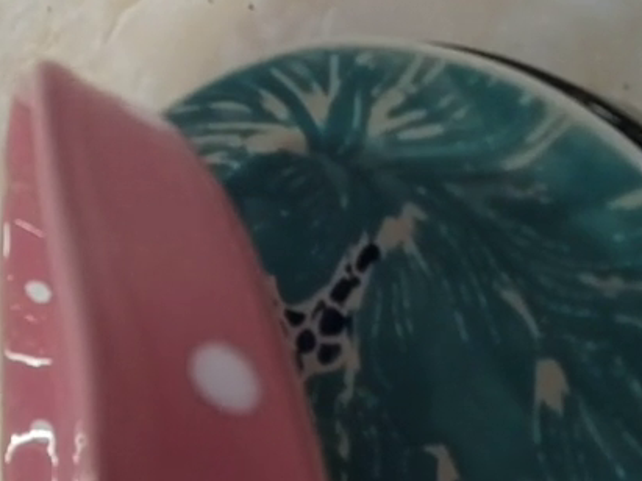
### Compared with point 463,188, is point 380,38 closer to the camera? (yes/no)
No

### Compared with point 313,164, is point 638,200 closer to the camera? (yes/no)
Yes

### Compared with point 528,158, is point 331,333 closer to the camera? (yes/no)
No

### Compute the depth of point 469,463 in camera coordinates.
Maybe 16.9 centimeters.

